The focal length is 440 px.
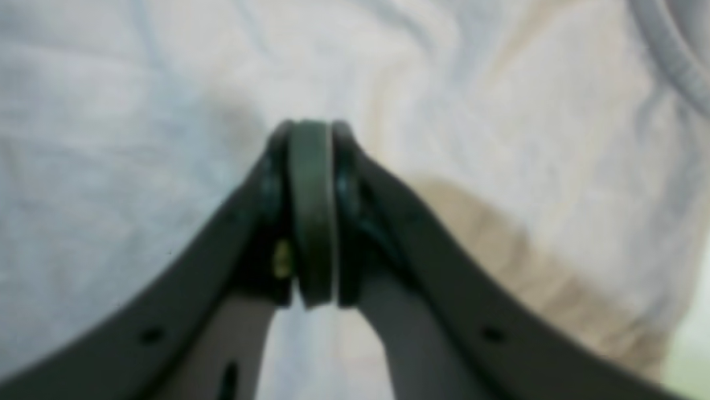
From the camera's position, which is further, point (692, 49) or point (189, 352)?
point (692, 49)

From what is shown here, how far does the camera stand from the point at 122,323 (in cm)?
6.0

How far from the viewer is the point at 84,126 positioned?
144mm

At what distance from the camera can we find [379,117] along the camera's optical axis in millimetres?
145

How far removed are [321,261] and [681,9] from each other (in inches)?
5.57

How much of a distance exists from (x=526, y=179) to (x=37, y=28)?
0.566 feet

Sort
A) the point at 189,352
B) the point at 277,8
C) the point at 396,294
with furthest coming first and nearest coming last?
the point at 277,8 > the point at 396,294 > the point at 189,352

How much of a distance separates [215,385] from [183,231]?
95 mm

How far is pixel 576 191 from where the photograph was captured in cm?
15.3

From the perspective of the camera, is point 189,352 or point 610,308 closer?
point 189,352

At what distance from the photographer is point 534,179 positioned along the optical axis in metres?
0.151

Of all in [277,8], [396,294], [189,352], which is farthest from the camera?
[277,8]

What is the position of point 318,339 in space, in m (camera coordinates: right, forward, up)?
(-0.013, 0.161, -0.050)

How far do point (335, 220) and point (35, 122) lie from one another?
0.398 ft

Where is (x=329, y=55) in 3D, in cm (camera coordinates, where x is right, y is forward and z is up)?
(-0.9, 14.2, 4.7)

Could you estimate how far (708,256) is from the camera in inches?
6.21

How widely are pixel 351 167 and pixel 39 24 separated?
0.126m

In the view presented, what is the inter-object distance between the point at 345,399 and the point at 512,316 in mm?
119

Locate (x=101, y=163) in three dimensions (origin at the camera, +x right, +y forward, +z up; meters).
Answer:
(-0.088, 0.147, 0.013)

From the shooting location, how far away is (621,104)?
0.488ft

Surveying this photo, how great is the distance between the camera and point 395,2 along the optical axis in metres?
0.139

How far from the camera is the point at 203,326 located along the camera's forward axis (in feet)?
0.200

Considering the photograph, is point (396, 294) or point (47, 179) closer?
point (396, 294)
